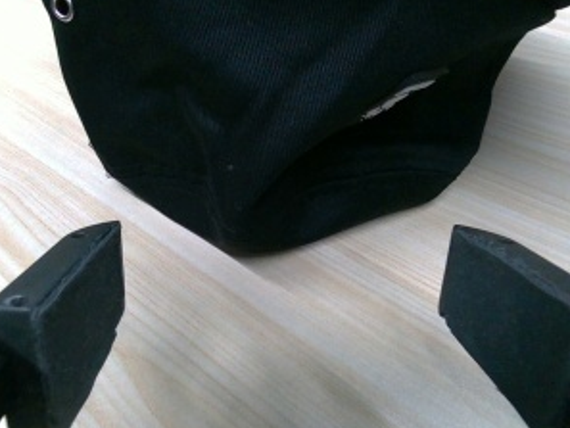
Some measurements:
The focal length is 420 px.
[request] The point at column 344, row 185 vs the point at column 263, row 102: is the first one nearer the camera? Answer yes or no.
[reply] No.
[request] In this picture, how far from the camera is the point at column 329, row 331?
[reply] Around 13.7 cm.
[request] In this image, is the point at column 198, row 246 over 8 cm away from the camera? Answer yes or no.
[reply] Yes.
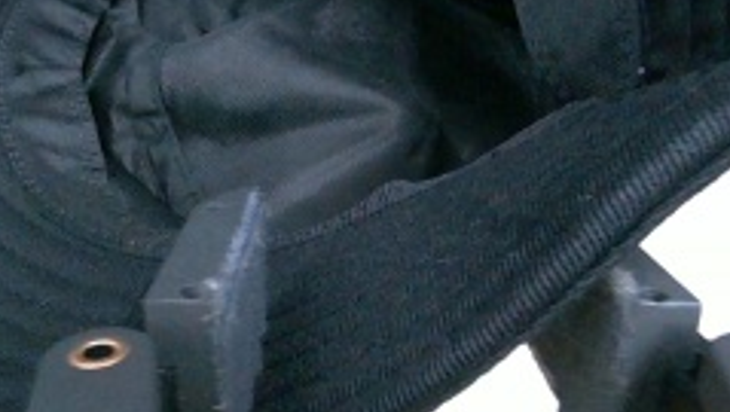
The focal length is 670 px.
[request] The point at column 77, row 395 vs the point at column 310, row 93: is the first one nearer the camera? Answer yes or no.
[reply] Yes.
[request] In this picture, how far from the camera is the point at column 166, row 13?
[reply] Around 24.9 cm.
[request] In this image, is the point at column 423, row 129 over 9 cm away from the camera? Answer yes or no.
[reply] Yes.
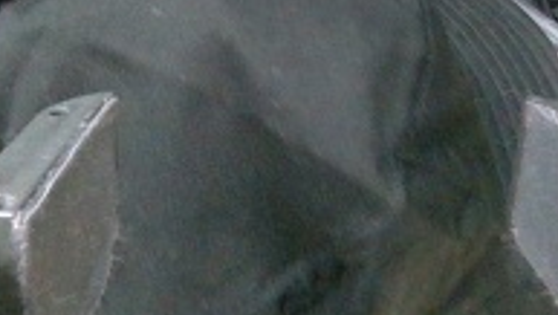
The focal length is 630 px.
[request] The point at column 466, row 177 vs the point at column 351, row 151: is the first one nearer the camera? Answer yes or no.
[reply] No.
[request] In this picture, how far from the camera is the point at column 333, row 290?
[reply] Around 17.9 cm.
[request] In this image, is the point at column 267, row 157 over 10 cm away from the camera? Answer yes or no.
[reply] Yes.
